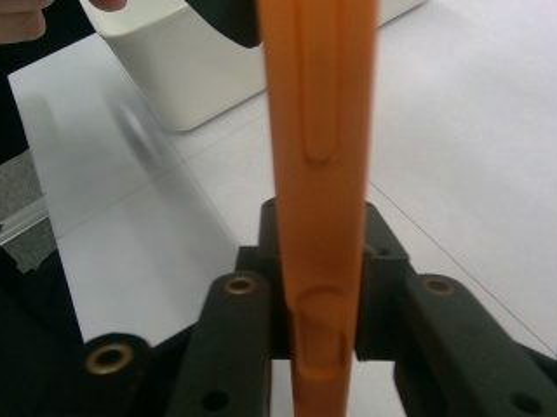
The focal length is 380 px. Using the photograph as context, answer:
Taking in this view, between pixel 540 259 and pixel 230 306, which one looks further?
pixel 540 259

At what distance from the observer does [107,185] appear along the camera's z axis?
11.52 inches

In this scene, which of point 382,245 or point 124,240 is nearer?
point 382,245

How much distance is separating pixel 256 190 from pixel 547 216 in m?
0.17

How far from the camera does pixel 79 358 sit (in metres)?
0.06

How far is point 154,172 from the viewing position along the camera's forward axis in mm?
289

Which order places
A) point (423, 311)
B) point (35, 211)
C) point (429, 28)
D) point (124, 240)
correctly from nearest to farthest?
point (423, 311) < point (124, 240) < point (429, 28) < point (35, 211)

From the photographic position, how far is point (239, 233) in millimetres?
244

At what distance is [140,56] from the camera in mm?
237

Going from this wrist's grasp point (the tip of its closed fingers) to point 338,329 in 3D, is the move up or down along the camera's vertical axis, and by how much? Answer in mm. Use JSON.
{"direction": "down", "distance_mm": 17}

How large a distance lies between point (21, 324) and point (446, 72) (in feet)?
1.18

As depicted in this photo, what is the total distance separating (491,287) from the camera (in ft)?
0.64

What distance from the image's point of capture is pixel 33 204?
1.18 m

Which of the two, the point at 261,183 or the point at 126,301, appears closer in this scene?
the point at 126,301

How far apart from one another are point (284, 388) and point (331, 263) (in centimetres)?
15.0

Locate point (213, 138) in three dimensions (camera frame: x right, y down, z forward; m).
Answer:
(-0.051, -0.055, 0.296)

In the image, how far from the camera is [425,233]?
0.715ft

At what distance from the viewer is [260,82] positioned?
0.990ft

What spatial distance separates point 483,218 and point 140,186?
9.17 inches

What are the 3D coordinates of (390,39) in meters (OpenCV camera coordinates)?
(0.094, -0.143, 0.317)

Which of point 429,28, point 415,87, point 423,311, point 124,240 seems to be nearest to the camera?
point 423,311

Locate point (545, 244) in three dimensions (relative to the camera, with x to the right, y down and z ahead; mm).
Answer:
(143, 19, 201)

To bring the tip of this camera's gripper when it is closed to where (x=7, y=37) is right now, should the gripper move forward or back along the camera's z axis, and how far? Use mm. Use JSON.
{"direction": "forward", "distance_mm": 38}

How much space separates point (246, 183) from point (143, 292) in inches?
3.86

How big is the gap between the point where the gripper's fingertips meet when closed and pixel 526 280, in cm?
14.6

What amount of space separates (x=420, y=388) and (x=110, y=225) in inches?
9.87

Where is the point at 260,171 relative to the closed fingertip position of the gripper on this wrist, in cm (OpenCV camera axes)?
(-2.2, -3.3, 15.6)
